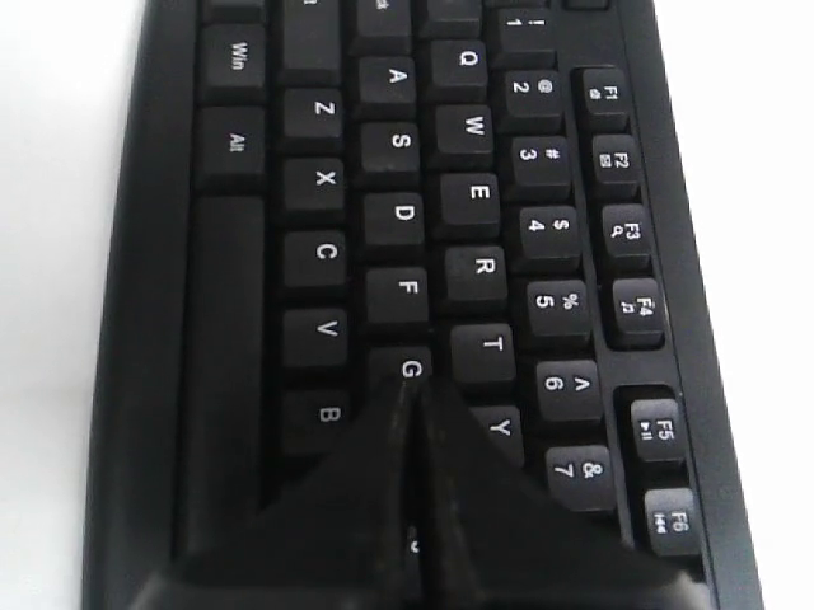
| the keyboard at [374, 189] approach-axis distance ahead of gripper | 0.052 metres. |
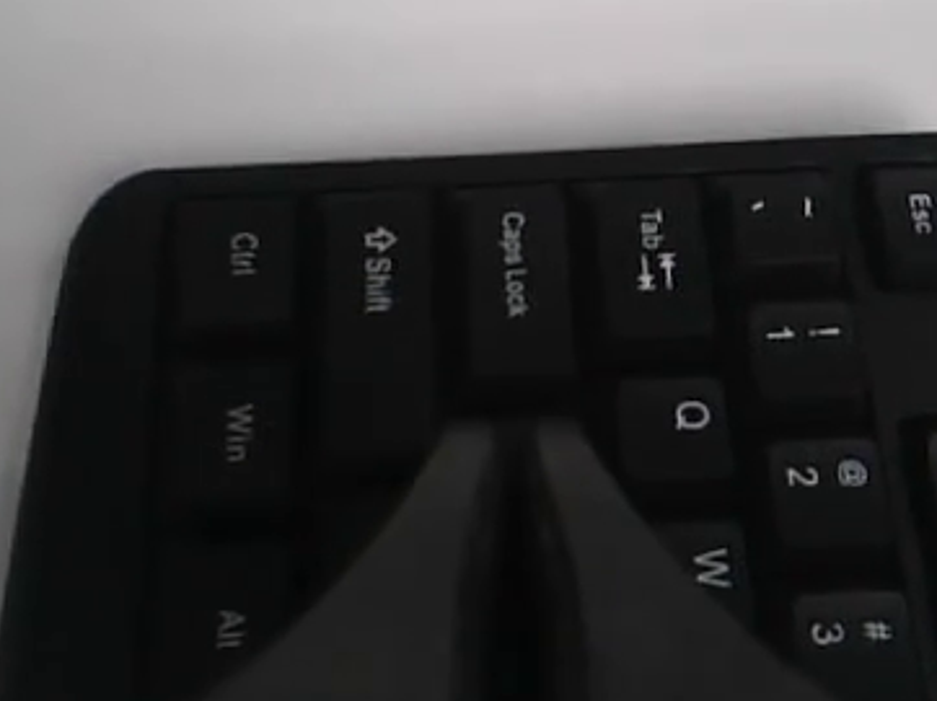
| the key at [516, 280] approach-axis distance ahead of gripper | 0.059 metres. |
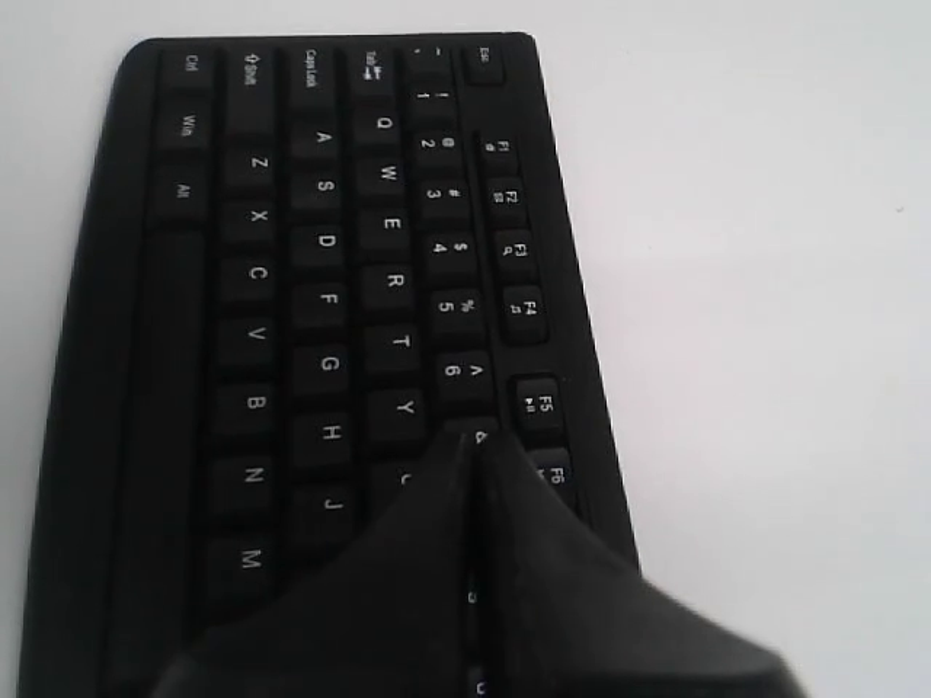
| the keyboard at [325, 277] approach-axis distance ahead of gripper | 0.094 metres. |
